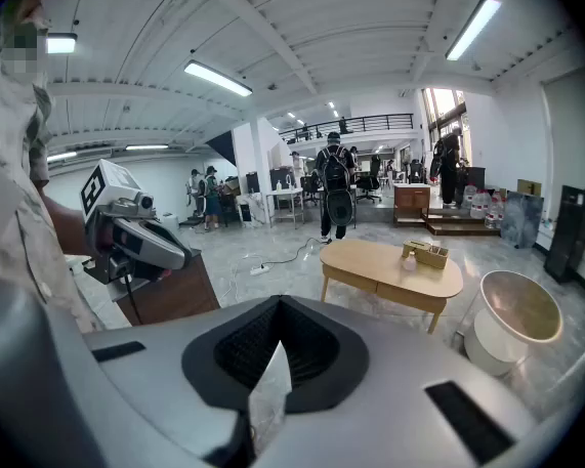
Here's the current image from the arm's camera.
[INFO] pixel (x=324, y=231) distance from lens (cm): 262
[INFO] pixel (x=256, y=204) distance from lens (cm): 365
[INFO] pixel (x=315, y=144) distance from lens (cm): 758
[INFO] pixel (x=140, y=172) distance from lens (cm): 340
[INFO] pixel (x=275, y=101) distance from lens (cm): 283
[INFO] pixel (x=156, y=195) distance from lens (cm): 401
